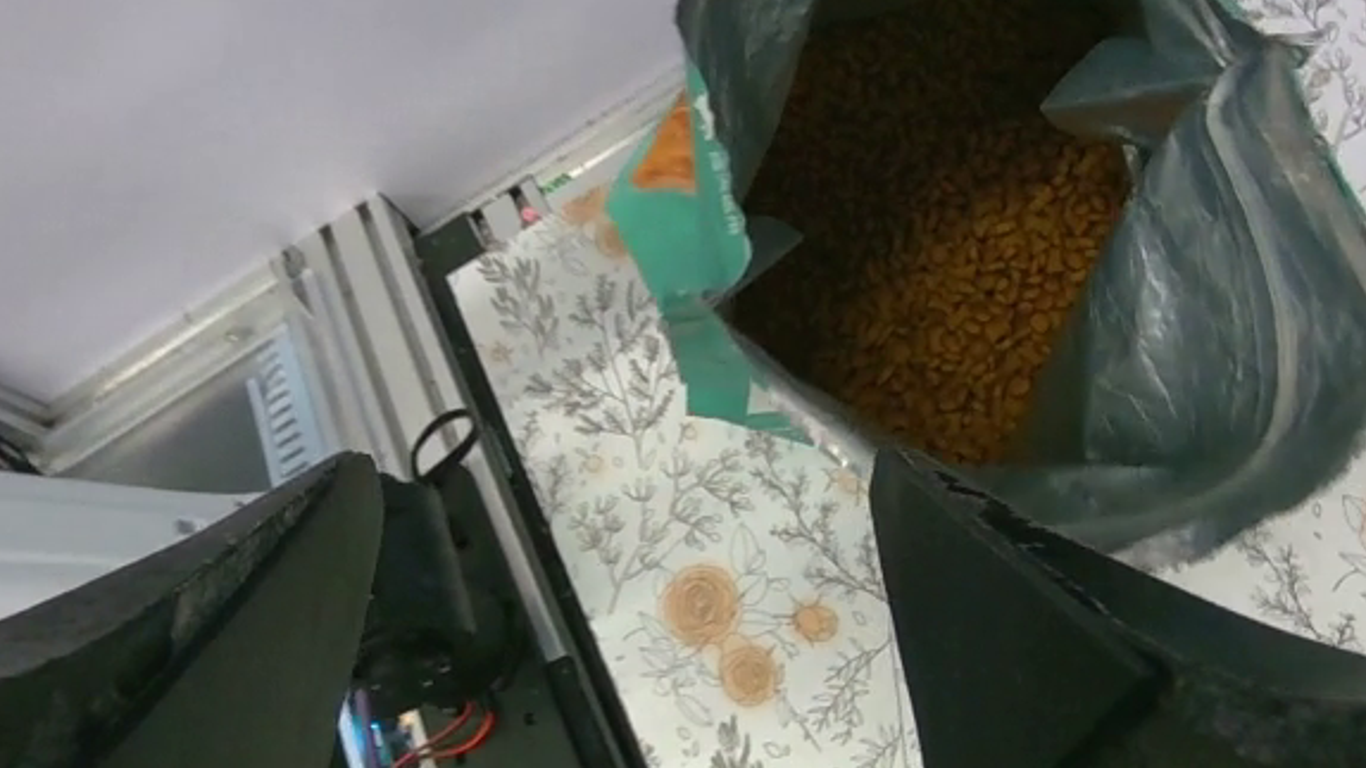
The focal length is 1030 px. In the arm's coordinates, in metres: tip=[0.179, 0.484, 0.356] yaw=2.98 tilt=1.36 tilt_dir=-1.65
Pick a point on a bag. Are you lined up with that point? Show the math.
Bag: at (1210, 393)
Going straight down, the gripper lands at: (904, 735)
Offset right in the image ~ 0.092 m
Offset up in the image ~ 0.028 m
Image right, in the arm's axes = (cos(yaw), sin(yaw)) = (cos(2.98), sin(2.98)) = (-0.987, 0.161)
Image up, in the arm's axes = (-sin(yaw), cos(yaw)) = (-0.161, -0.987)
Move = offset right * image right + offset up * image up = 0.092 * (-0.987, 0.161) + 0.028 * (-0.161, -0.987) = (-0.095, -0.013) m
Target = tip + move = (0.179, 0.484) + (-0.095, -0.013) = (0.084, 0.471) m
Length of the move = sqrt((-0.095)**2 + (-0.013)**2) = 0.096 m
Lined up (within 0.02 m)? 0.096 >= 0.02, so no
